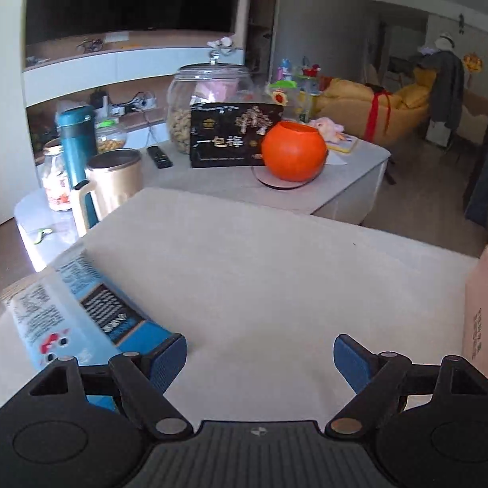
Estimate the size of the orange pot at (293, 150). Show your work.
True span ≈ 14.9 cm
Opposite edges: (261, 144), (325, 161)
Span in pixels = sqrt((325 - 261)^2 + (161 - 144)^2) = 66 px
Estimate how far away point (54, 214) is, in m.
0.503
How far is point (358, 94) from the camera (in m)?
1.454
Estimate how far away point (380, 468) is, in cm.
4.2
